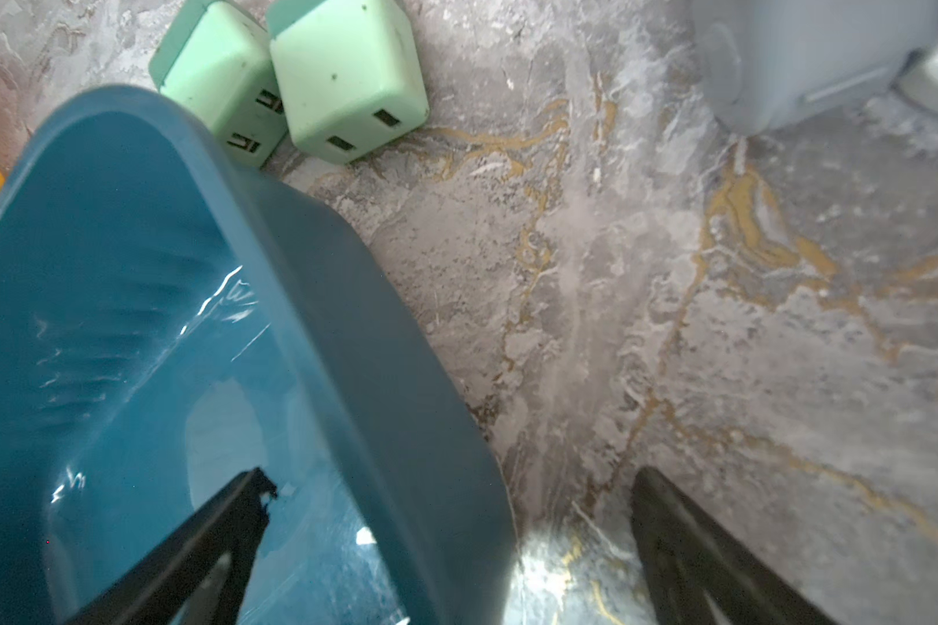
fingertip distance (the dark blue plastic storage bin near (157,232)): 5 inches
